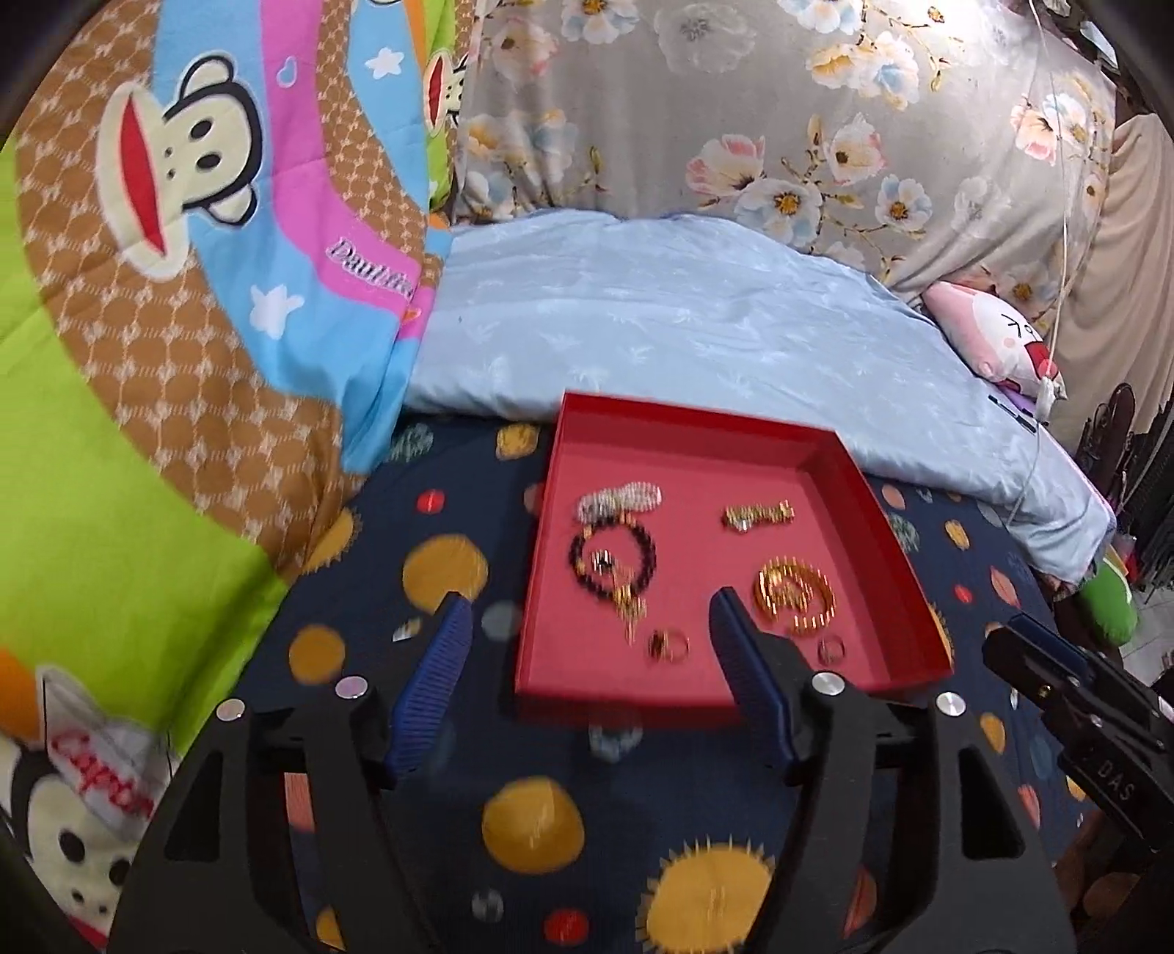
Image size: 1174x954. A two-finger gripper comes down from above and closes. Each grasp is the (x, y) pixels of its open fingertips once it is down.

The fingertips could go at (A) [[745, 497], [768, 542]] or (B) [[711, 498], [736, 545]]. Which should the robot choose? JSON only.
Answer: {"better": "A", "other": "slips"}

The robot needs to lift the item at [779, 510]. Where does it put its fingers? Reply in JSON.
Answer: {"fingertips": [[745, 502], [774, 536]]}

